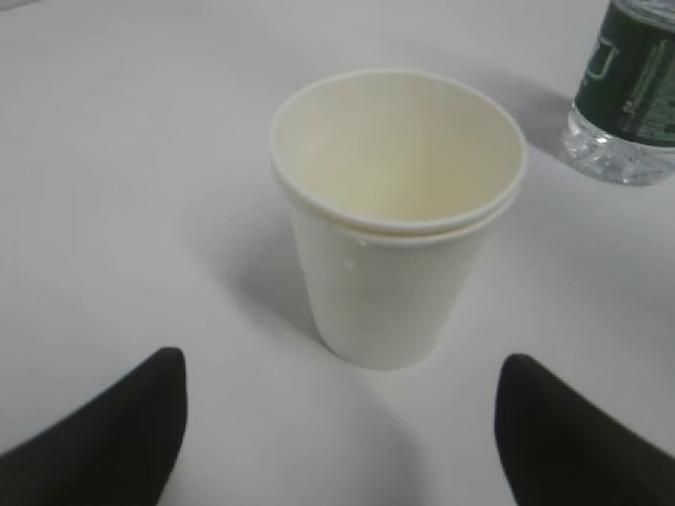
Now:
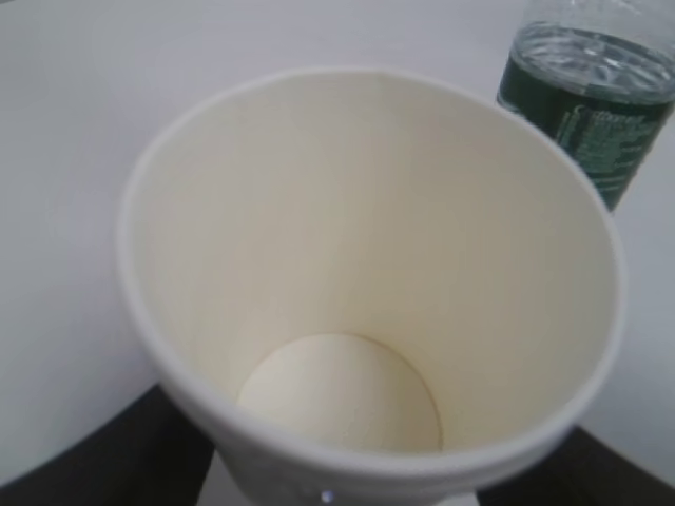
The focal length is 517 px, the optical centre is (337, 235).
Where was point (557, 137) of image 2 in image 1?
[645, 69]
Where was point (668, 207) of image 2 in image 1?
out of view
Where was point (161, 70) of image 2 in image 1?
[310, 18]
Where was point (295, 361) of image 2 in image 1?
hidden
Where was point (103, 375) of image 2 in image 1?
[271, 224]
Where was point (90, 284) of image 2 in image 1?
[260, 168]
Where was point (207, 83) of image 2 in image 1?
[347, 30]
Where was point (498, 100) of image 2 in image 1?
[599, 38]
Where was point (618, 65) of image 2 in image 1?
out of view
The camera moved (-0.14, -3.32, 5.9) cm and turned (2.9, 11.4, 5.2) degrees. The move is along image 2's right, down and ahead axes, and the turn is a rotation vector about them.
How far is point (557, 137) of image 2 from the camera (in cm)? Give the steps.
Match in image 1: (645, 69)
Lens distortion: small
Without the rotation = (645, 69) rotated by (-2.9, -11.4, -5.2) degrees = (503, 90)
Shift in x = 503 − 557 = -54 px
Pixels from centre = 503 − 337 = 166 px
Depth = (focal length × move right − pixels from centre × move ahead) ÷ shift = (517 × (-0.14) − 166 × 5.9) ÷ (-54) = (-72.38 − 979.4) ÷ (-54) = -1051.78 ÷ (-54) = 19.5 cm
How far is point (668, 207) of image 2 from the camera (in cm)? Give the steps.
Match in image 1: out of view, so can't triangulate
Estimated depth ≈ 25.8 cm
